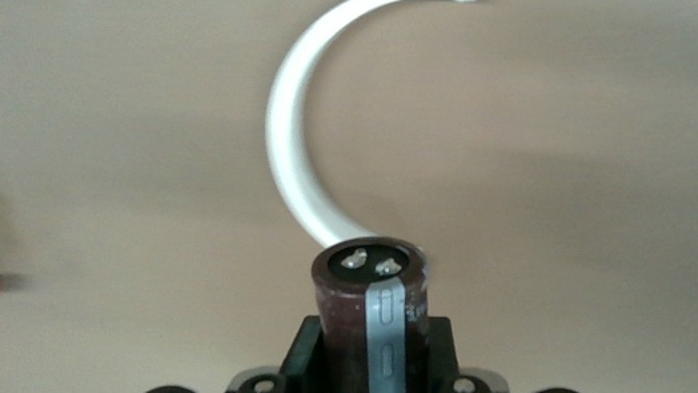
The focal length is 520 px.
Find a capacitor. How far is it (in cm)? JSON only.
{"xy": [369, 279], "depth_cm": 12.4}
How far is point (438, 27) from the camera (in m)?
0.270
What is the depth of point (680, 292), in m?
0.319
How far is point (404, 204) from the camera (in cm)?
31.0
